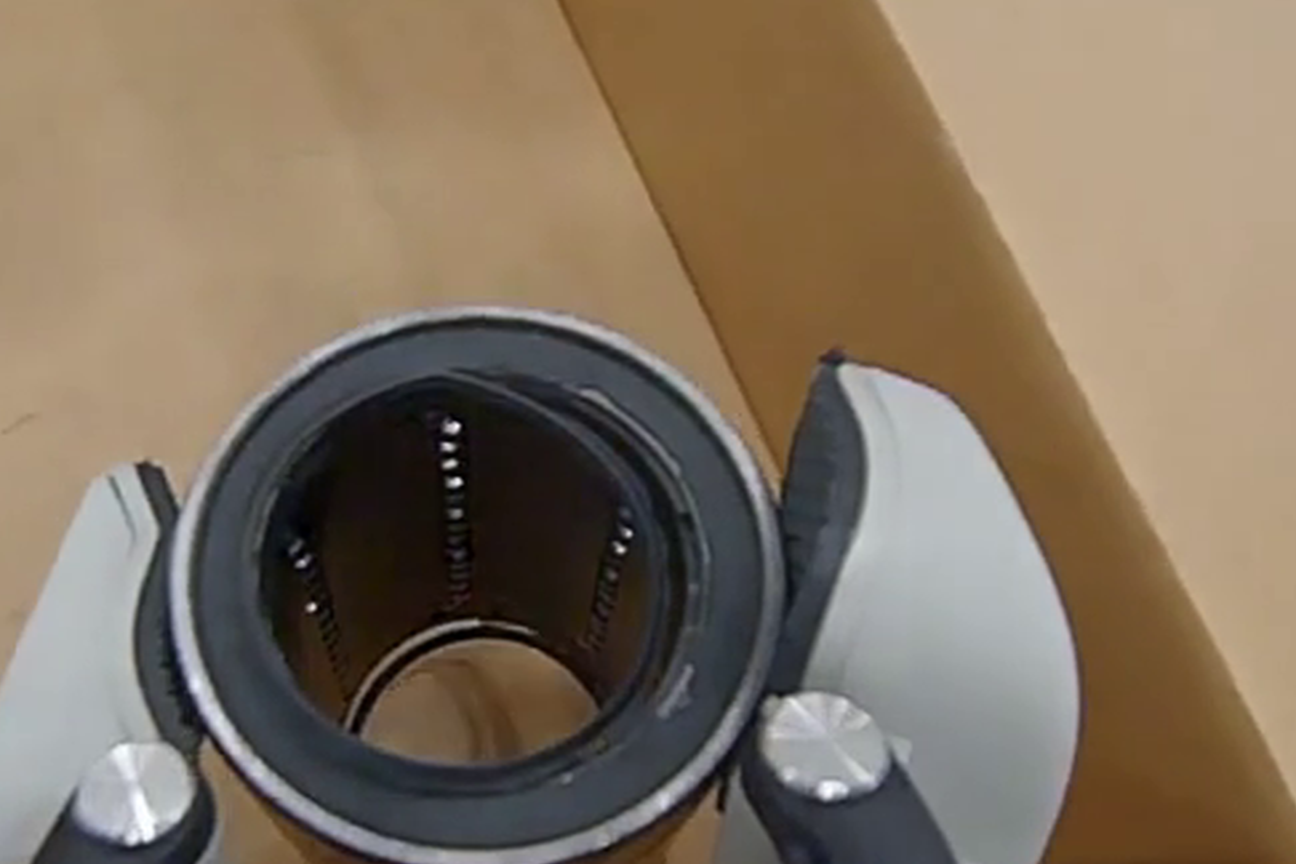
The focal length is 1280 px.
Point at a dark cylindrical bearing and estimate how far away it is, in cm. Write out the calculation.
Position in the image: (636, 486)
Edge pixels: (296, 367), (667, 831)
Apparent span = sqrt((667 - 296)^2 + (831 - 367)^2) = 594 px
Physical span: about 4.9 cm
Distance from the camera = focal length * physical span / apparent span = 1280 * 4.9 / 594 = 10.6 cm
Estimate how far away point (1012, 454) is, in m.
0.16
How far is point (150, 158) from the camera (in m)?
0.21
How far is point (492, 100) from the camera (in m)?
0.22
